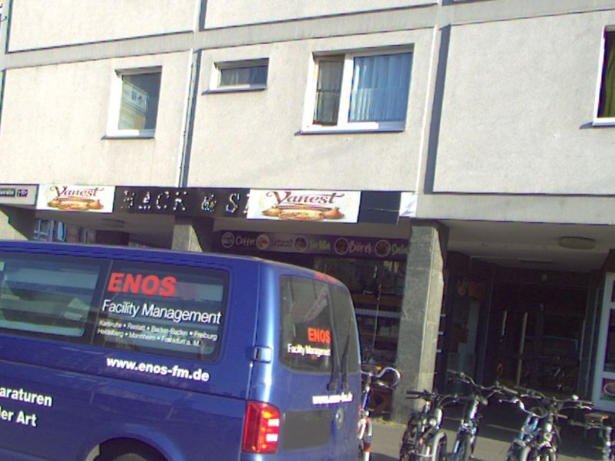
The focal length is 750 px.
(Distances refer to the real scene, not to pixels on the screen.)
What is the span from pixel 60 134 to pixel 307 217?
587 centimetres

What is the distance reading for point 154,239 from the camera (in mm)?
20411

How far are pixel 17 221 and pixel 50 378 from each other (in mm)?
12316

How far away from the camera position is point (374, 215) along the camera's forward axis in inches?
484

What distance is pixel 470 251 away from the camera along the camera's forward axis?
15.0 m

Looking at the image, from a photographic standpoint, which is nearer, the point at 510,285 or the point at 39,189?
the point at 39,189

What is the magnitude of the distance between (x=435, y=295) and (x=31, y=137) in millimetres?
8938

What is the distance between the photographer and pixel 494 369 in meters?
17.4

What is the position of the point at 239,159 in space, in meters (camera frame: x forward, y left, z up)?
(13.45, 1.22, 1.21)

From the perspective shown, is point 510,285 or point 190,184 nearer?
point 190,184

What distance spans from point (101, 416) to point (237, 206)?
9.05m

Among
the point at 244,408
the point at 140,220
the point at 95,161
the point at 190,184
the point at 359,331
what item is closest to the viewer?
the point at 244,408

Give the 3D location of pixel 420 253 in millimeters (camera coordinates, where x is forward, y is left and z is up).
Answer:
(12128, -1706, -355)

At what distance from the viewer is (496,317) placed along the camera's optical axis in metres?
17.4

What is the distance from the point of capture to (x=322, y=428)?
4.75 metres

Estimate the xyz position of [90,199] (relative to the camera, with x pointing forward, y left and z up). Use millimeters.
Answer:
(14687, 4307, 618)

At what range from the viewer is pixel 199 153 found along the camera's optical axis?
1382 cm

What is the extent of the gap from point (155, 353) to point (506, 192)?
8.14m

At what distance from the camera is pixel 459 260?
50.8 feet

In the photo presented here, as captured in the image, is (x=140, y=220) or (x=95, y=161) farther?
(x=140, y=220)

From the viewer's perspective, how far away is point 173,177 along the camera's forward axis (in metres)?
14.0

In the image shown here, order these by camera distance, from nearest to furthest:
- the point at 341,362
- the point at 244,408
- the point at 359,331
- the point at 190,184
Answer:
the point at 244,408 < the point at 341,362 < the point at 359,331 < the point at 190,184

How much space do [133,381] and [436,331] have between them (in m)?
8.58
